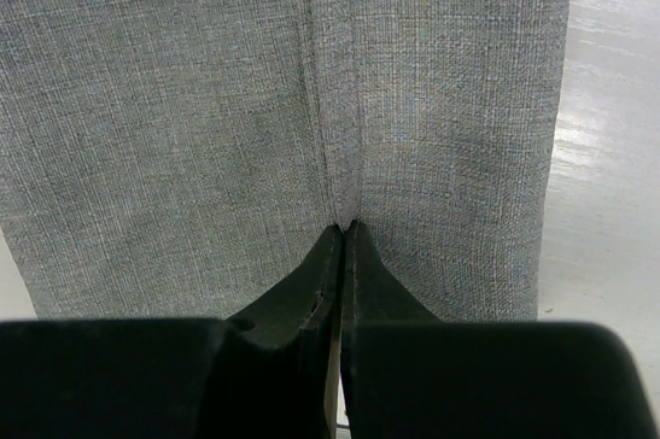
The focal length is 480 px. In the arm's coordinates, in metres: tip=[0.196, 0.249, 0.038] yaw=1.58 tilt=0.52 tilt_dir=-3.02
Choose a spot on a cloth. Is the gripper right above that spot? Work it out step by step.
Cloth: at (226, 69)
Going straight down, the gripper lands at: (350, 222)
Gap right in the picture ≈ -0.036 m
Gap up in the picture ≈ 0.050 m
Picture right, in the arm's axes = (cos(yaw), sin(yaw)) = (cos(1.58), sin(1.58)) = (-0.009, 1.000)
Picture up, in the arm's axes = (-sin(yaw), cos(yaw)) = (-1.000, -0.009)
Move = gap right × picture right + gap up × picture up = -0.036 × (-0.009, 1.000) + 0.050 × (-1.000, -0.009) = (-0.050, -0.036) m
Goal = tip + move = (0.196, 0.249) + (-0.050, -0.036) = (0.146, 0.213) m
Distance to move = √((-0.050)² + (-0.036)²) = 0.062 m
Lined up (within 0.02 m)? 0.062 ≥ 0.02, so no
